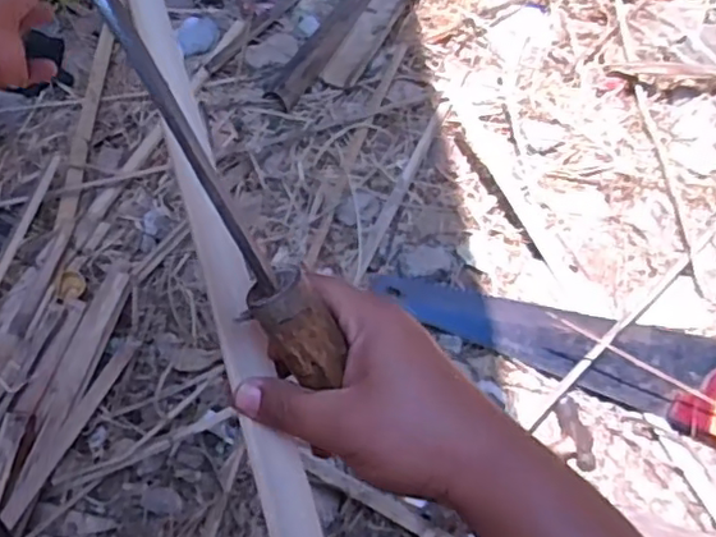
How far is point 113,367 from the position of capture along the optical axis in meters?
0.805

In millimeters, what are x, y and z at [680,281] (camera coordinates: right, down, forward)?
(386, 13, 946)

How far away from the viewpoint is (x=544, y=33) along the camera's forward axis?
1138 millimetres

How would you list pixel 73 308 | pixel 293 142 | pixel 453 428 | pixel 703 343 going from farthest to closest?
pixel 293 142, pixel 703 343, pixel 73 308, pixel 453 428

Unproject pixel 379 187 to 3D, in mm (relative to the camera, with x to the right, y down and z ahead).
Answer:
(25, -109, 966)

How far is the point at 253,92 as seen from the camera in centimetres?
102.1

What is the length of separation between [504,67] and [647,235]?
1.070ft

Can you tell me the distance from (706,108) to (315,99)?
1.840 ft

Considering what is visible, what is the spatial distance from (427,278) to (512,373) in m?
0.144

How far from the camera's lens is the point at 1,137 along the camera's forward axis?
0.936 m

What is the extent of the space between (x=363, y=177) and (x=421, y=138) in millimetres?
110

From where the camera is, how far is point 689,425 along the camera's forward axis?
839mm

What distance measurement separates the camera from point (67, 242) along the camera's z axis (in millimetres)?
841

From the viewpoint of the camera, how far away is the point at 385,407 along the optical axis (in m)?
0.331

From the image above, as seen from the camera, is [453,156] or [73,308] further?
[453,156]

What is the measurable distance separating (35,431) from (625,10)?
103.3 centimetres

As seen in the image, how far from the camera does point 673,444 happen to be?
861 millimetres

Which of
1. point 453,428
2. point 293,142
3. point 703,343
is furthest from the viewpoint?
point 293,142

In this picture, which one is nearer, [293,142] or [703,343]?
[703,343]

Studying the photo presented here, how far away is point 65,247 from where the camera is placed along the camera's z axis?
84.2cm

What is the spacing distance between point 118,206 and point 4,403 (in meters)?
0.292

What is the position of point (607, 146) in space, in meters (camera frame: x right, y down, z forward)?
(0.337, -0.170, 1.036)
